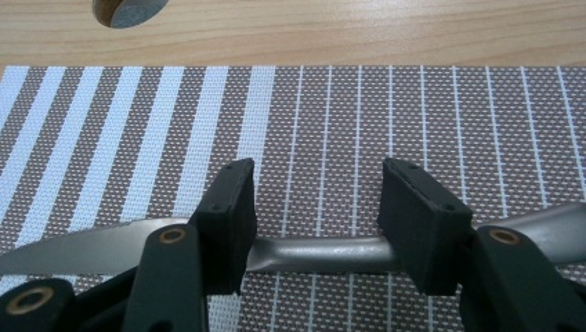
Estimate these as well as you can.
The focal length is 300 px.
less depth (point 253,310 vs point 431,252): point 431,252
less depth (point 339,263 vs point 166,191): point 339,263
depth reading for point 136,216 (millimeters): 123
the knife at 304,251 range from camera (millimeters): 106
depth to point 86,242 (millimeters): 110
